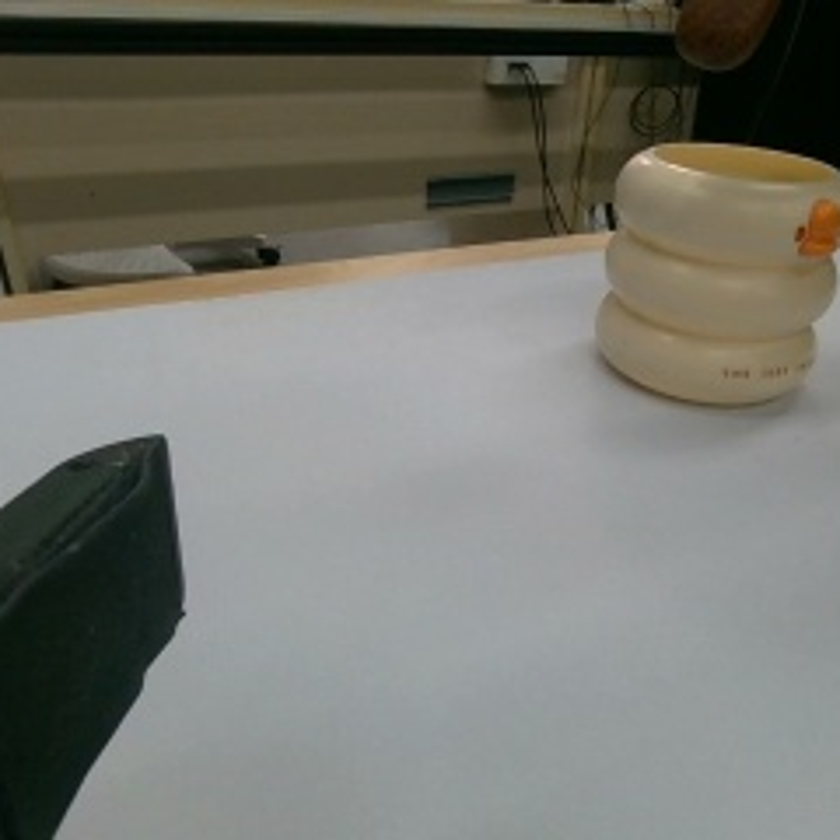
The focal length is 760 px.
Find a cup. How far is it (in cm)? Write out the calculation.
Location: (726, 271)
Edges: (605, 257), (834, 291)
Apparent size = √((834 - 605)² + (291 - 257)²) = 232 px
Actual size ≈ 9.7 cm
Distance = focal length × actual size / apparent size = 760 × 9.7 / 232 = 31.8 cm
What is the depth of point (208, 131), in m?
1.35
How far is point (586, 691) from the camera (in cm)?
20.2
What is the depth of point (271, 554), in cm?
24.2
